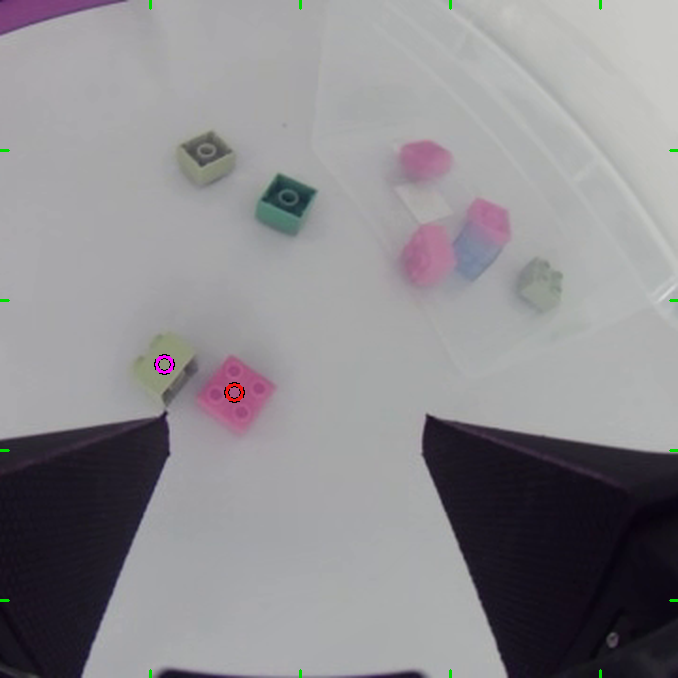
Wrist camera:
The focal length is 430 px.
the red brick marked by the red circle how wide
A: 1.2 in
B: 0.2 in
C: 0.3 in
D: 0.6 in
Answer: A
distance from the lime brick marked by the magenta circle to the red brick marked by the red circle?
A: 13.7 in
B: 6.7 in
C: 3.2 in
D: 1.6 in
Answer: D
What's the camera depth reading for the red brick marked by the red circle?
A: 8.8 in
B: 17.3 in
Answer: A
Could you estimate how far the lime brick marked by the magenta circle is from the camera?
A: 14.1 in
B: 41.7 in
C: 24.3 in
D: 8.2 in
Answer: D
